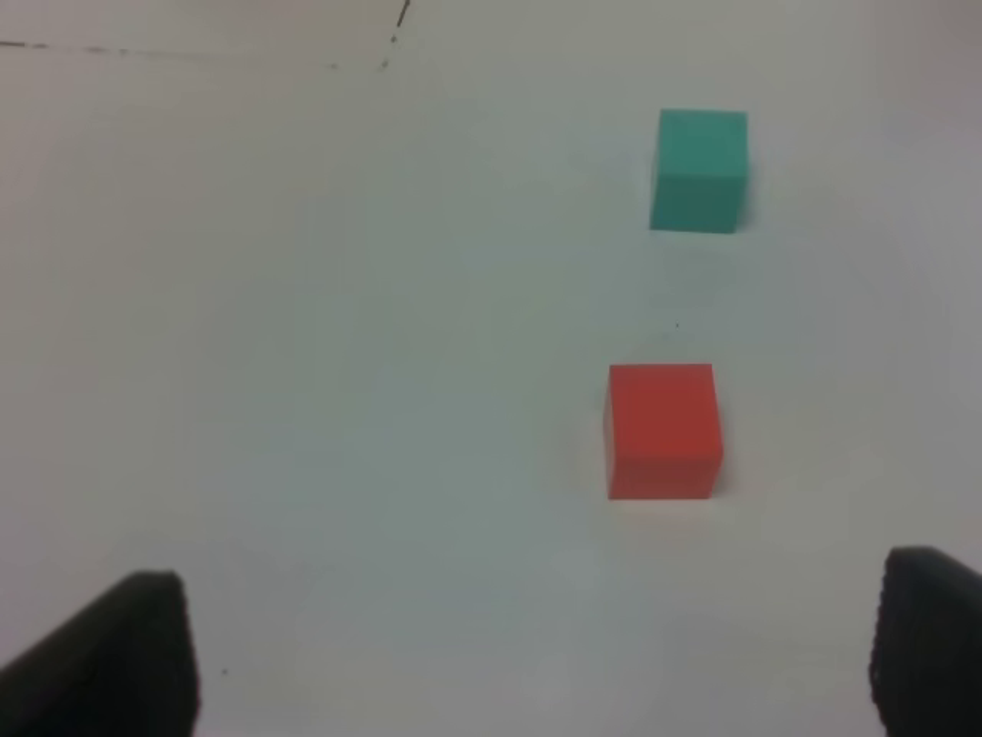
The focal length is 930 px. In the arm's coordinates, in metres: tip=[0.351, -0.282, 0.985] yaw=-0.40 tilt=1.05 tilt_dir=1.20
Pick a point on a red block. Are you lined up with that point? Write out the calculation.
Red block: pixel (663, 433)
Spot straight below the gripper: below the picture
Gap right in the picture ≈ 0.063 m
Gap up in the picture ≈ 0.146 m
Picture right, in the arm's axes = (cos(yaw), sin(yaw)) = (cos(-0.40), sin(-0.40)) = (0.921, -0.389)
Picture up, in the arm's axes = (-sin(yaw), cos(yaw)) = (0.389, 0.921)
Move = gap right × picture right + gap up × picture up = 0.063 × (0.921, -0.389) + 0.146 × (0.389, 0.921) = (0.115, 0.110) m
Goal = tip + move = (0.351, -0.282) + (0.115, 0.110) = (0.466, -0.172) m
Distance to move = √(0.115² + 0.110²) = 0.159 m
Lined up (within 0.02 m)? 0.159 ≥ 0.02, so no
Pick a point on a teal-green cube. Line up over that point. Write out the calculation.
Teal-green cube: pixel (700, 177)
Spot straight below the gripper: below the picture
Gap right in the picture ≈ 0.094 m
Gap up in the picture ≈ 0.280 m
Picture right, in the arm's axes = (cos(yaw), sin(yaw)) = (cos(-0.40), sin(-0.40)) = (0.921, -0.389)
Picture up, in the arm's axes = (-sin(yaw), cos(yaw)) = (0.389, 0.921)
Move = gap right × picture right + gap up × picture up = 0.094 × (0.921, -0.389) + 0.280 × (0.389, 0.921) = (0.195, 0.221) m
Goal = tip + move = (0.351, -0.282) + (0.195, 0.221) = (0.546, -0.061) m
Distance to move = √(0.195² + 0.221²) = 0.295 m
Already lined up (within 0.02 m)? 0.295 ≥ 0.02, so no
